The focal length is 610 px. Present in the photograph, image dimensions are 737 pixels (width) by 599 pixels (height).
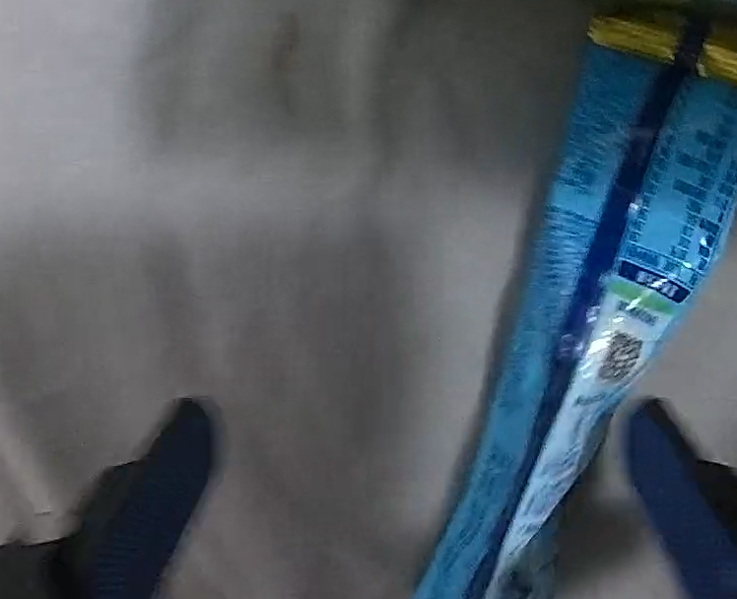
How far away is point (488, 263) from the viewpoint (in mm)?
100

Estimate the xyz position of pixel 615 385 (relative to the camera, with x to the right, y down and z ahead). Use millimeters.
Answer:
(40, 15, 93)

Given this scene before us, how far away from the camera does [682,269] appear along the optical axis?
8.6cm

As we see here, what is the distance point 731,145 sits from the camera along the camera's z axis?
0.268 feet

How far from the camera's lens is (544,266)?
0.095m

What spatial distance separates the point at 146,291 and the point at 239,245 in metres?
0.023

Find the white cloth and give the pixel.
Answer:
(20, 59)

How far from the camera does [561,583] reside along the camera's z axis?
111 millimetres

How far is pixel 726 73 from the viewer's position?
0.265ft

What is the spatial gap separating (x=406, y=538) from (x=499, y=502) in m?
0.022

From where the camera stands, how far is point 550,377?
0.096m

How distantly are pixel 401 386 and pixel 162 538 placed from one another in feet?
0.161

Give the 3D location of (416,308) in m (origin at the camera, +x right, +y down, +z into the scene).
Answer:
(0.008, 0.002, 0.104)

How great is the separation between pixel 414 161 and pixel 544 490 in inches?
2.40

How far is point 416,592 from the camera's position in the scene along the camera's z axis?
0.374 ft
